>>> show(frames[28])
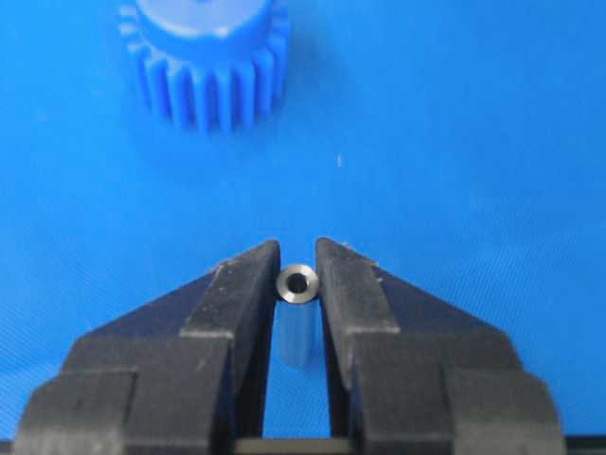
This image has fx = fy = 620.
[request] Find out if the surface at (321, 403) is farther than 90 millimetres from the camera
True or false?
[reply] True
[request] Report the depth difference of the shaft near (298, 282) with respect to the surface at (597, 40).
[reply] -134 millimetres
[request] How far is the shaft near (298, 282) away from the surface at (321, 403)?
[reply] 59 millimetres
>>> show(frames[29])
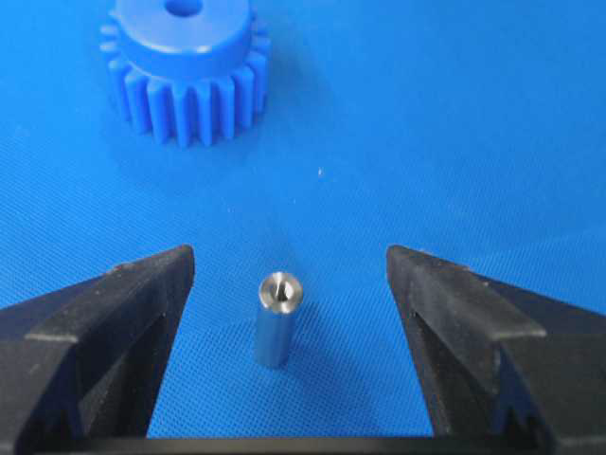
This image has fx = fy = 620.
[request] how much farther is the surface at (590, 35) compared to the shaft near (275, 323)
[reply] 132 millimetres
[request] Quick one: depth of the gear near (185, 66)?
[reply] 216 millimetres
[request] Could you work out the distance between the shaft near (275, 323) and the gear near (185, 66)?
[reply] 101 millimetres
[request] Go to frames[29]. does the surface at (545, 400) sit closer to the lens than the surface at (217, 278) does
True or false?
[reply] True
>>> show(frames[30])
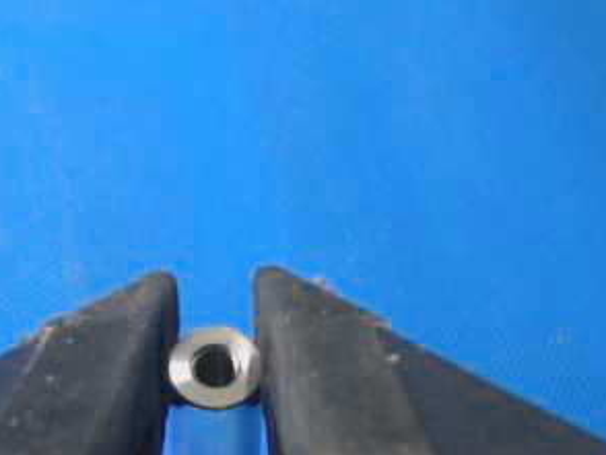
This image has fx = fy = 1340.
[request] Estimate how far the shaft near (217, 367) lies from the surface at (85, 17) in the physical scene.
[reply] 176 millimetres
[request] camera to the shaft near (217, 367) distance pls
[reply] 152 millimetres
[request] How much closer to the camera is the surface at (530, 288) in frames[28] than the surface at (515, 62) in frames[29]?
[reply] 68 millimetres
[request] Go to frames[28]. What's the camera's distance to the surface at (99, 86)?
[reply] 251 millimetres
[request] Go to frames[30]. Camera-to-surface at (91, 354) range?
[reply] 114 millimetres
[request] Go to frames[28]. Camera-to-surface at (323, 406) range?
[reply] 194 millimetres
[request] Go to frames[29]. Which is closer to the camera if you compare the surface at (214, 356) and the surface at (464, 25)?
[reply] The surface at (214, 356)
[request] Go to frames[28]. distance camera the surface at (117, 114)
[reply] 244 millimetres
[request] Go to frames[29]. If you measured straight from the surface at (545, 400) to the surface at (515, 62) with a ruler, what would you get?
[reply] 247 millimetres
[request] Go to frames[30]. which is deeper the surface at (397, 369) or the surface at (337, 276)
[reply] The surface at (337, 276)
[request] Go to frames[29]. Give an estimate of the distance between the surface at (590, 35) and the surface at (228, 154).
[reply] 193 millimetres
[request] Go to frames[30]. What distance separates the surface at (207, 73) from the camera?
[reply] 306 millimetres
